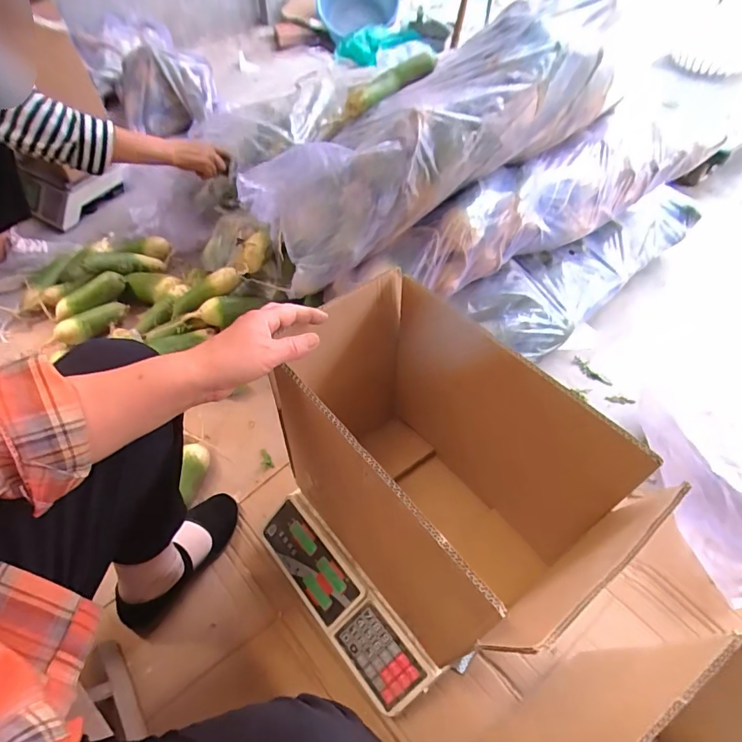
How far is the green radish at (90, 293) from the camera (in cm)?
105.3
